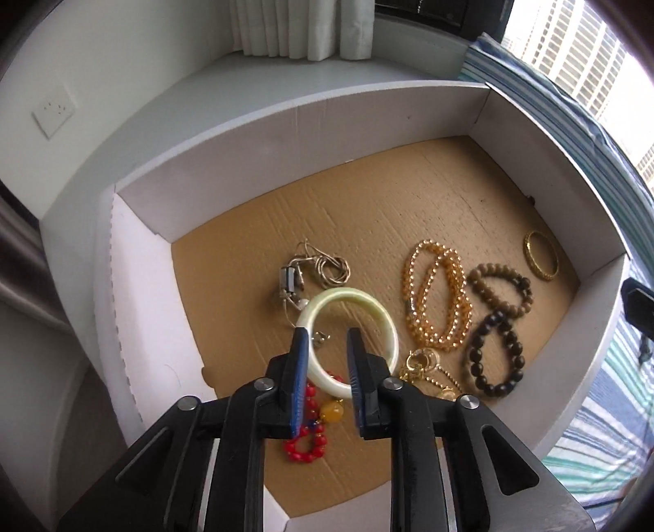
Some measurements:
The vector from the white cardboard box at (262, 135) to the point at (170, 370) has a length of 0.191 meters.
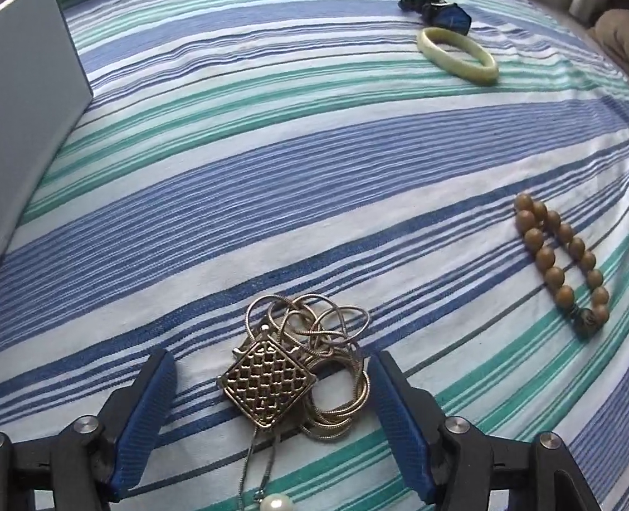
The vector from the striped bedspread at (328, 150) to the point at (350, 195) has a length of 0.031 meters.
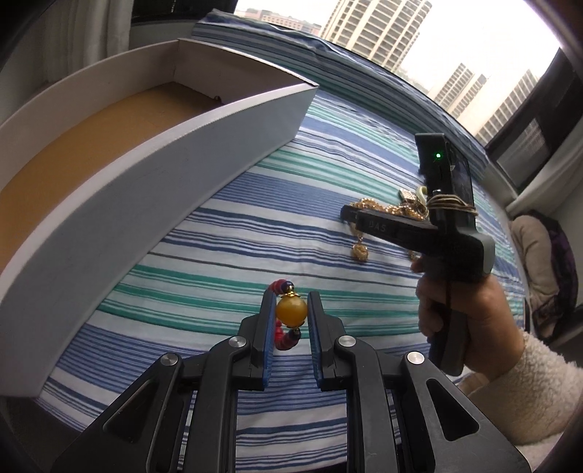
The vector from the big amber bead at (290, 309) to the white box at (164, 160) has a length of 0.122 meters.
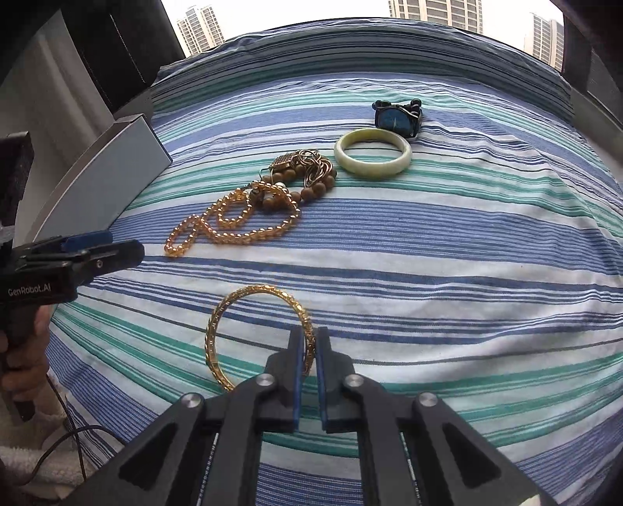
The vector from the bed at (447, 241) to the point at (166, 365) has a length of 0.230 meters.
